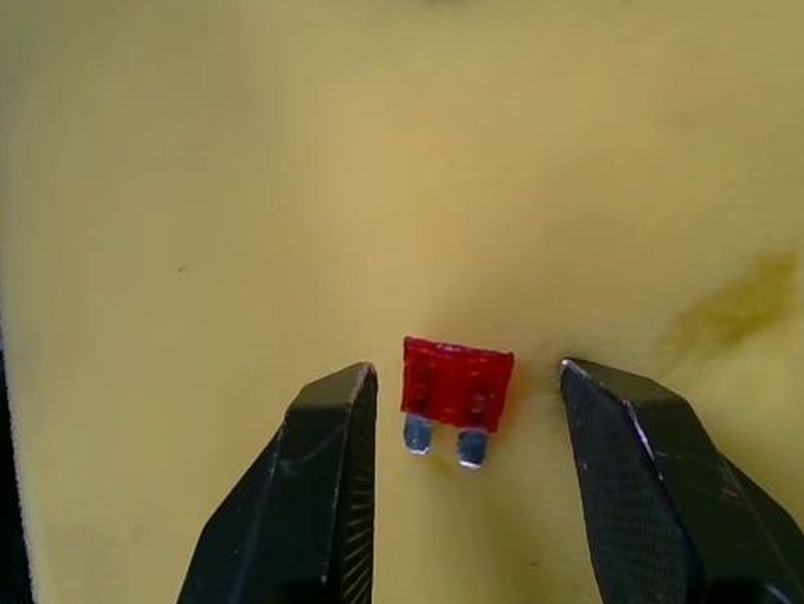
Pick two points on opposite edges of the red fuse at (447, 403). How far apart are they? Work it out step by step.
True size ~ 1.5 cm
Edge pixels: (402, 396), (502, 412)
Size in the image = sqrt((502 - 402)**2 + (412 - 396)**2) = 101 px
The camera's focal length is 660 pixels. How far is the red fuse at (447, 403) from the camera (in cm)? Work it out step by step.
Distance = focal length * true size / size in the image = 660 * 1.5 / 101 = 9.8 cm
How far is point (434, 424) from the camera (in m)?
0.104
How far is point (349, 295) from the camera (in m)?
0.115
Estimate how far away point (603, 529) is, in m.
0.083
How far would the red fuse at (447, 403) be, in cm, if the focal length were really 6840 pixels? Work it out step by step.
Distance = focal length * true size / size in the image = 6840 * 1.5 / 101 = 101.6 cm
